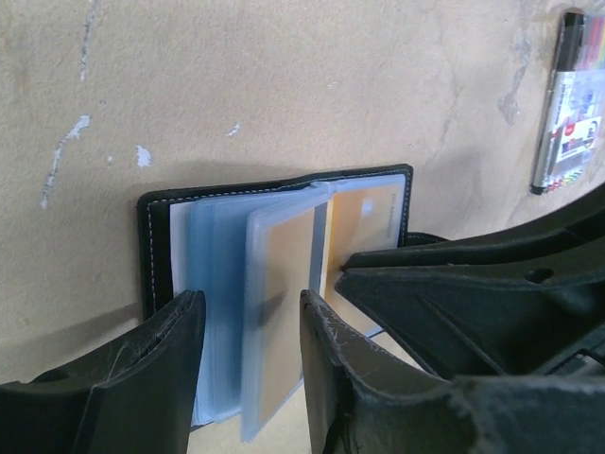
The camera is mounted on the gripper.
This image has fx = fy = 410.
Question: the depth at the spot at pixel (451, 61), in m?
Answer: 0.24m

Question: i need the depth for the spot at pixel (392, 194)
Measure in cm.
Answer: 22cm

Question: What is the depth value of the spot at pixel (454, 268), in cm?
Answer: 17cm

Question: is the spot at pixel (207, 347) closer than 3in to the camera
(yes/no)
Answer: No

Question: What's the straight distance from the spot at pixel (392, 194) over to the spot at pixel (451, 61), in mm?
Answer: 88mm

